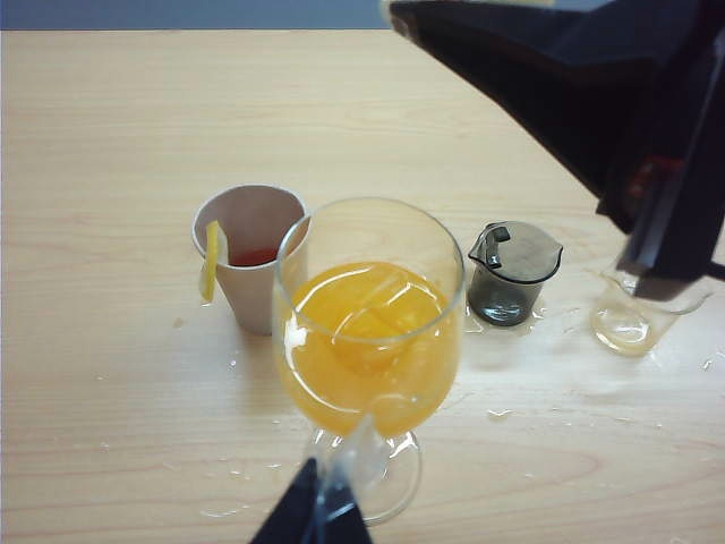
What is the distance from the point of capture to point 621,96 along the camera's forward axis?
4.63 inches

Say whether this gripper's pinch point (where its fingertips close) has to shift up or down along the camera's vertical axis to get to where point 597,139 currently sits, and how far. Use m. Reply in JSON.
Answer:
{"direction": "up", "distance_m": 0.072}

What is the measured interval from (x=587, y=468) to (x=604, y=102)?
27.8 cm

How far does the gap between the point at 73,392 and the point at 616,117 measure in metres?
0.368

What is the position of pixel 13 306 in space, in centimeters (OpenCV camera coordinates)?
(-27.5, 2.5, 39.6)

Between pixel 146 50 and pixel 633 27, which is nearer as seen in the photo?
pixel 633 27

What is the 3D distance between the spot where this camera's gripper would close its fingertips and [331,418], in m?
0.096

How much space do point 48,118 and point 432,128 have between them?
40.5 cm

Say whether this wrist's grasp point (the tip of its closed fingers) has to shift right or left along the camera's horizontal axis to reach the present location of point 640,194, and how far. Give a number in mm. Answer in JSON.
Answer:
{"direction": "right", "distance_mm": 72}

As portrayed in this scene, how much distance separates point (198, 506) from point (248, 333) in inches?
4.77

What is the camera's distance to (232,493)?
31.5cm

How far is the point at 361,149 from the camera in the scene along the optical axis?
52.6cm

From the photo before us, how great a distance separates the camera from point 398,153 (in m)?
0.523

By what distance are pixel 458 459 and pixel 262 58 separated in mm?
518

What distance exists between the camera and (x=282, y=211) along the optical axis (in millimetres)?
358

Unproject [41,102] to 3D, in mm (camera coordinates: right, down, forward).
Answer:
(-359, -186, 560)

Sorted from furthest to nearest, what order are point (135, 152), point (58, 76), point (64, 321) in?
point (58, 76) > point (135, 152) > point (64, 321)

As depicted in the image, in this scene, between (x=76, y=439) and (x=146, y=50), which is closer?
(x=76, y=439)

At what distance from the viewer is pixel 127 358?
0.370 m

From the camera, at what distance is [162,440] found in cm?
33.4

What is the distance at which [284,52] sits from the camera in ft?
2.095

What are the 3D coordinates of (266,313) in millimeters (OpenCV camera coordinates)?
(-73, 28, 357)

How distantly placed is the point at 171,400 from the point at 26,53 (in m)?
0.528

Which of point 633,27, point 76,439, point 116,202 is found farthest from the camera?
point 116,202

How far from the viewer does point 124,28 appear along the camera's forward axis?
2.193 ft

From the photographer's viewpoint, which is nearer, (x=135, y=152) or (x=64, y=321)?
(x=64, y=321)

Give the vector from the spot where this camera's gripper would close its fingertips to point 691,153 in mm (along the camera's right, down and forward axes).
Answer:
(77, -63, 15)
